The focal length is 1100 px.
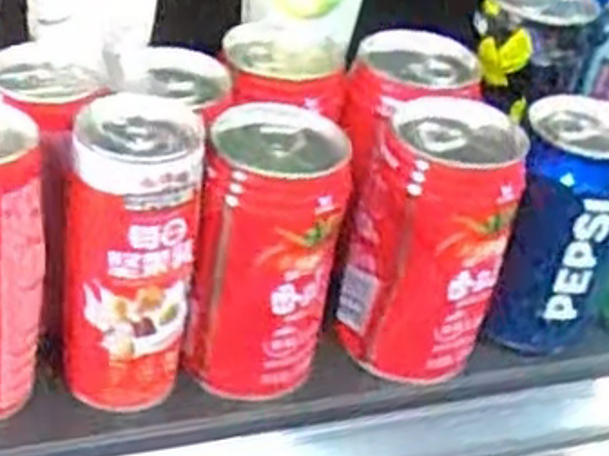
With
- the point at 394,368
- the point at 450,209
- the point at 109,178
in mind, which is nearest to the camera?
the point at 109,178

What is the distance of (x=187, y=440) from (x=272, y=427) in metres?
0.042

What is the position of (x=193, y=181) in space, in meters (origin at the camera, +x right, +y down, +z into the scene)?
(-0.044, -0.018, 0.436)

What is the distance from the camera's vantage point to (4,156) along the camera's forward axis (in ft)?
1.340

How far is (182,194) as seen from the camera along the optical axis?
43.2 centimetres

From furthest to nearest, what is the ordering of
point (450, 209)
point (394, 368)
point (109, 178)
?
1. point (394, 368)
2. point (450, 209)
3. point (109, 178)

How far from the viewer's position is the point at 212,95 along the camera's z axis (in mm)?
506

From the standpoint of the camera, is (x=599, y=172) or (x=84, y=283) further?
(x=599, y=172)

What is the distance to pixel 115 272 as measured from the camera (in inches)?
17.42

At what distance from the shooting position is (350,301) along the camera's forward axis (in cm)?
54.5

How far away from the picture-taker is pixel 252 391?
50.6 centimetres

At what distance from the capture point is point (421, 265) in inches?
19.47

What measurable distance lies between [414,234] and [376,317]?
54 millimetres

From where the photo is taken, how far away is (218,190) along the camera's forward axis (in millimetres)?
450

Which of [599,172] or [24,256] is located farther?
[599,172]

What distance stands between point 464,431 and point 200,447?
0.457ft

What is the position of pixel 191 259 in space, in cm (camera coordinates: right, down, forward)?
(-4.7, 1.3, 46.0)

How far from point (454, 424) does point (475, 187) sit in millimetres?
132

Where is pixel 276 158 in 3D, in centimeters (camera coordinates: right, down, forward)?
(-1.2, -2.9, 46.6)

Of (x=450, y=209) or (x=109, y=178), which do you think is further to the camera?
(x=450, y=209)

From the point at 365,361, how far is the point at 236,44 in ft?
0.555

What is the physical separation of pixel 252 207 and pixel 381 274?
9.1 centimetres

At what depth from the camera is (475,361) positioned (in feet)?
1.842
